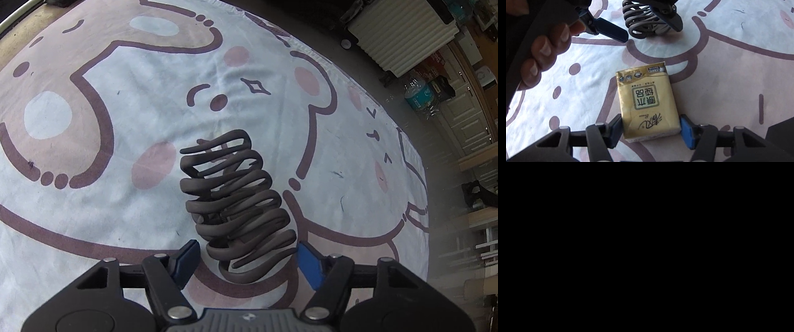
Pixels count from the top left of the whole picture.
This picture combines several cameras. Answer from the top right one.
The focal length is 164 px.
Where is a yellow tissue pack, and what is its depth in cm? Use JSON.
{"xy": [647, 103], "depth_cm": 13.6}
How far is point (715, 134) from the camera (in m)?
0.08
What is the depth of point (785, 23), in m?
0.21
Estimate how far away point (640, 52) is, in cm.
21.5
